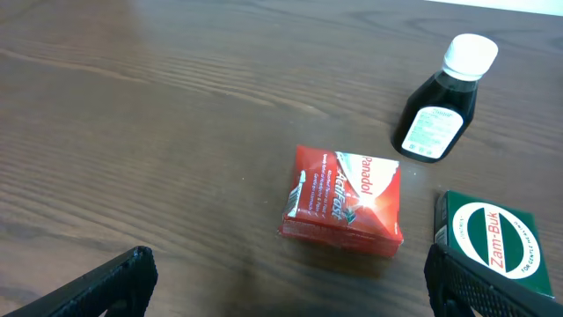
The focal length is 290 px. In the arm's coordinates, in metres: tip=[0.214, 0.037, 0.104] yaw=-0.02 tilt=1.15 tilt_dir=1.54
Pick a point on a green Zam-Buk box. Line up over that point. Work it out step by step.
Green Zam-Buk box: pixel (497, 242)
Where the gripper would land: below the picture
Error right in the picture ≈ 0.151 m
Error up in the picture ≈ 0.047 m
Picture right, in the arm's axes = (cos(yaw), sin(yaw)) = (cos(-0.02), sin(-0.02)) = (1.000, -0.020)
Picture up, in the arm's axes = (-sin(yaw), cos(yaw)) = (0.020, 1.000)
Move = error right × picture right + error up × picture up = 0.151 × (1.000, -0.020) + 0.047 × (0.020, 1.000) = (0.152, 0.044) m
Goal = tip + move = (0.214, 0.037) + (0.152, 0.044) = (0.366, 0.081) m
Length of the move = √(0.152² + 0.044²) = 0.158 m
Lined up before moving (within 0.02 m)? 0.158 ≥ 0.02, so no
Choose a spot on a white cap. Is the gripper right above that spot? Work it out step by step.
White cap: pixel (470, 56)
Where the gripper would land: below the picture
Error right in the picture ≈ 0.129 m
Error up in the picture ≈ 0.147 m
Picture right, in the arm's axes = (cos(yaw), sin(yaw)) = (cos(-0.02), sin(-0.02)) = (1.000, -0.020)
Picture up, in the arm's axes = (-sin(yaw), cos(yaw)) = (0.020, 1.000)
Move = error right × picture right + error up × picture up = 0.129 × (1.000, -0.020) + 0.147 × (0.020, 1.000) = (0.132, 0.144) m
Goal = tip + move = (0.214, 0.037) + (0.132, 0.144) = (0.346, 0.181) m
Length of the move = √(0.132² + 0.144²) = 0.195 m
Lined up (within 0.02 m)? 0.195 ≥ 0.02, so no
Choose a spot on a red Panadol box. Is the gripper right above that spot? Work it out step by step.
Red Panadol box: pixel (345, 203)
Where the gripper would land: below the picture
Error right in the picture ≈ 0.047 m
Error up in the picture ≈ 0.072 m
Picture right, in the arm's axes = (cos(yaw), sin(yaw)) = (cos(-0.02), sin(-0.02)) = (1.000, -0.020)
Picture up, in the arm's axes = (-sin(yaw), cos(yaw)) = (0.020, 1.000)
Move = error right × picture right + error up × picture up = 0.047 × (1.000, -0.020) + 0.072 × (0.020, 1.000) = (0.048, 0.071) m
Goal = tip + move = (0.214, 0.037) + (0.048, 0.071) = (0.262, 0.108) m
Length of the move = √(0.048² + 0.071²) = 0.086 m
Lined up (within 0.02 m)? 0.086 ≥ 0.02, so no
